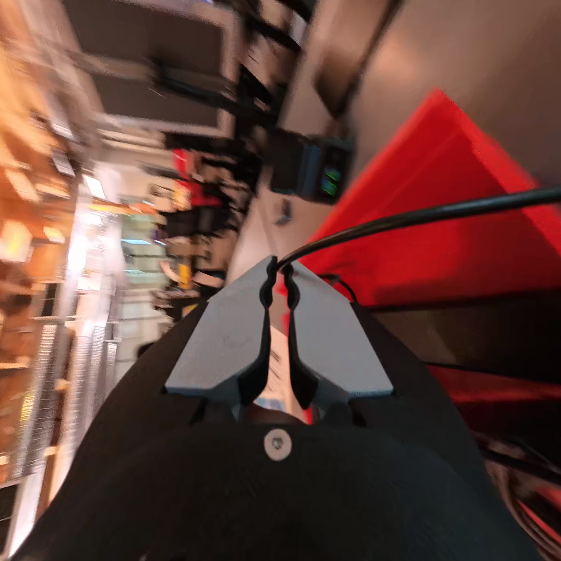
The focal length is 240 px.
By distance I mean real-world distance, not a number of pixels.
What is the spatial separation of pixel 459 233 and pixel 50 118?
6640 millimetres

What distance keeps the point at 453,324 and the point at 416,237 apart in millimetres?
85

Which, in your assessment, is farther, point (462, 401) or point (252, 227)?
point (252, 227)

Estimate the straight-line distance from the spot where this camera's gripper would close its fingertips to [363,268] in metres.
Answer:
0.148

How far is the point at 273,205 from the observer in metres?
0.526

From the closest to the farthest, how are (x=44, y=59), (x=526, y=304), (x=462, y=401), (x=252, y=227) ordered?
(x=526, y=304)
(x=462, y=401)
(x=252, y=227)
(x=44, y=59)

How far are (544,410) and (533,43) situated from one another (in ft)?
0.753

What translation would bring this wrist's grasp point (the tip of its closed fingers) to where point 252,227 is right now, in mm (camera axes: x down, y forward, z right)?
(-135, 519, -81)

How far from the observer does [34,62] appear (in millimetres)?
3566

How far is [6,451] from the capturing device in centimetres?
324.6

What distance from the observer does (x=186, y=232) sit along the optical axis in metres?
2.489

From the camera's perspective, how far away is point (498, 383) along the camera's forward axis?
0.165 metres

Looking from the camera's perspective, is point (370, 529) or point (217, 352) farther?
point (217, 352)

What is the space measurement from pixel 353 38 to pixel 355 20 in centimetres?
1.9

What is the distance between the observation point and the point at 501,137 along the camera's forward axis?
167 millimetres

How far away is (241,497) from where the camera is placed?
43 millimetres

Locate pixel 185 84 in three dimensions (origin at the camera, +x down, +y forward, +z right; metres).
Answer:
(-0.393, 0.472, -0.191)

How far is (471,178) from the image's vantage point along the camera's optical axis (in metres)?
0.150

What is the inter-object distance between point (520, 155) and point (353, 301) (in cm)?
18.2

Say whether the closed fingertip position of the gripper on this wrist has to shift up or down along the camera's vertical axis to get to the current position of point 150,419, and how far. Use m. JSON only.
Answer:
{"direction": "down", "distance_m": 0.049}

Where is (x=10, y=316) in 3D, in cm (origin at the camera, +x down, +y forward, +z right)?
(58.3, 386.6, -443.2)

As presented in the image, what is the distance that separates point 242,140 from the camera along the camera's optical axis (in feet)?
6.163

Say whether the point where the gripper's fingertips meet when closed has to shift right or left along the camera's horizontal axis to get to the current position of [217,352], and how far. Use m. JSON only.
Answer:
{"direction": "left", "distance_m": 0.020}

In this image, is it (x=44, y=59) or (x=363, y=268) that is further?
(x=44, y=59)

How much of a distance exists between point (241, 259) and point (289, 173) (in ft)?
1.569

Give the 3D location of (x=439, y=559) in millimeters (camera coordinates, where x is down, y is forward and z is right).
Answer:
(44, 37, 25)

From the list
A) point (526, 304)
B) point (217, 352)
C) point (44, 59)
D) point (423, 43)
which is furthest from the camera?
point (44, 59)
